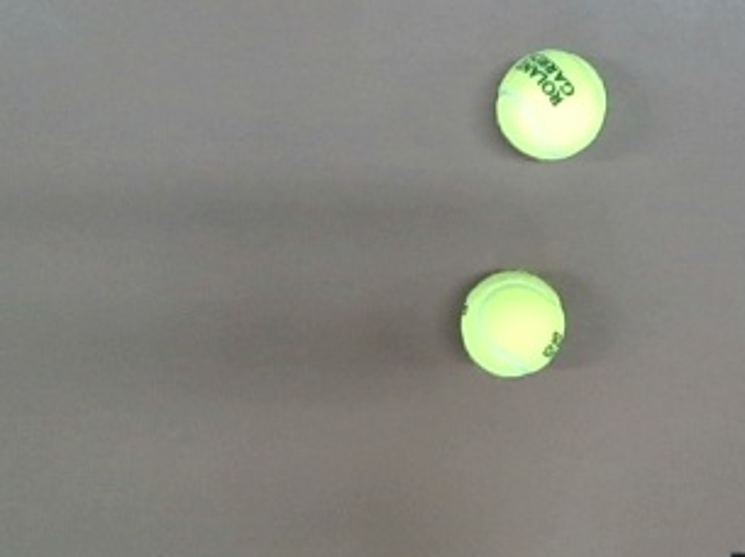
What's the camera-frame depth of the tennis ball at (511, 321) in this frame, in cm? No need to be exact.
Looks like 59 cm.
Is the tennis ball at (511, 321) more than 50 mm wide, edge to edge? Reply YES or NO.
YES.
